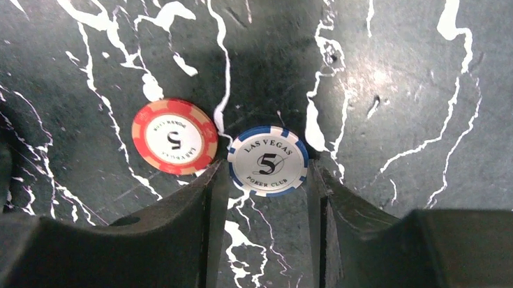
Operator: Let me know whether the white-and-blue poker chip seen at <267, 155> exceeds 1.6 cm in width. Yes or no?
Robot: Yes
Operator: How wide must the gripper open to fit around the red-and-white round poker chip seen at <173, 127>?
Robot: Around 4.0 cm
Operator: What's the straight distance from the white-and-blue poker chip seen at <267, 155> over to the red-and-white round poker chip seen at <173, 127>?
Robot: Around 4.5 cm
